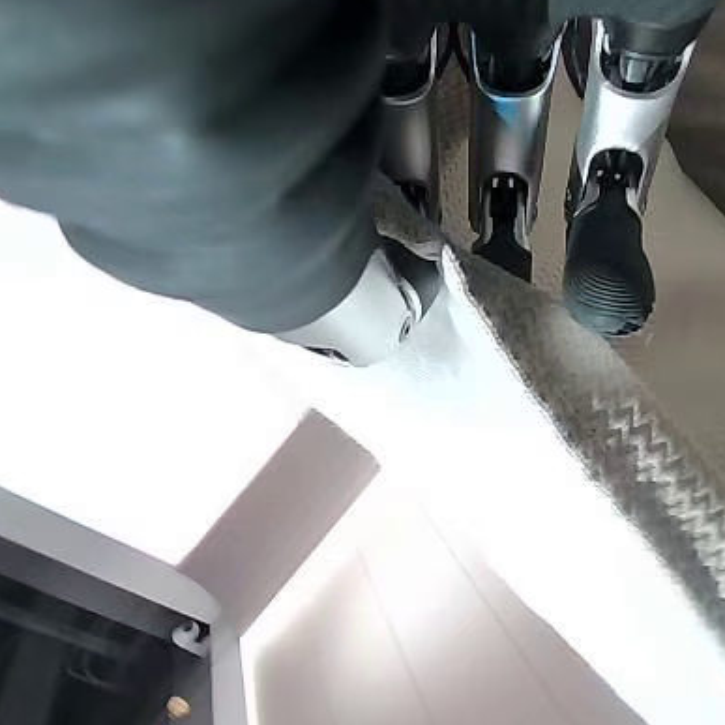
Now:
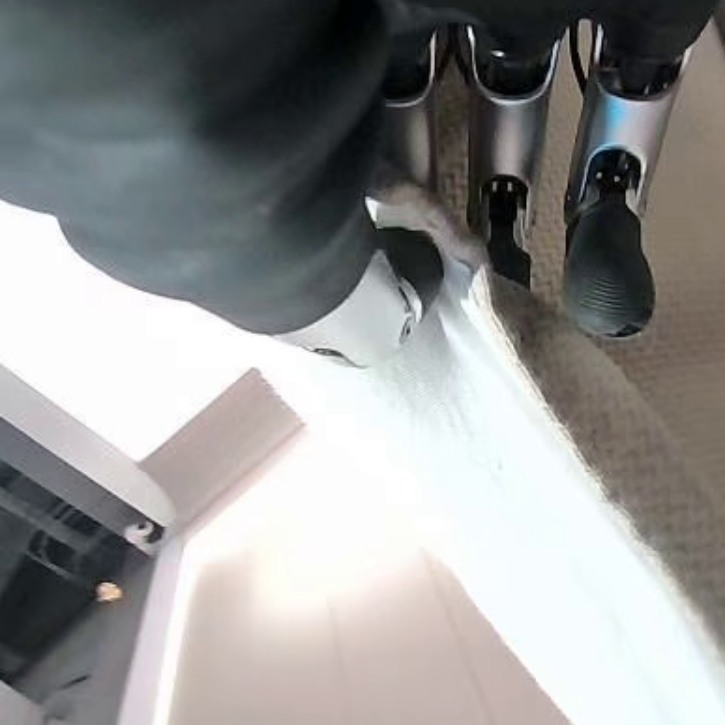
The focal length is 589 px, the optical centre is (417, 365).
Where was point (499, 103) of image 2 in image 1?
moved
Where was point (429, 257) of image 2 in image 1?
on the gripper
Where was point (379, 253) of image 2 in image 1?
on the gripper
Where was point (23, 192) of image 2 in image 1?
on the gripper
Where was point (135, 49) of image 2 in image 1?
on the gripper
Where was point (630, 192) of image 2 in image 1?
on the gripper
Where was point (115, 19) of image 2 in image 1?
on the gripper
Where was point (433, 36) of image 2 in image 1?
on the gripper
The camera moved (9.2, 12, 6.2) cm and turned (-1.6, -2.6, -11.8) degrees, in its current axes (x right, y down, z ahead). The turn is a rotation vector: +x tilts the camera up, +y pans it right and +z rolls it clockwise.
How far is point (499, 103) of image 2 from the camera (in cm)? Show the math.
Same point in image 1: it moved, so can't triangulate
Depth by eye ~ 10.7 cm
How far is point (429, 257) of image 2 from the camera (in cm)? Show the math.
Same point in image 1: it moves with the camera, so can't triangulate
Depth by eye ~ 10.5 cm
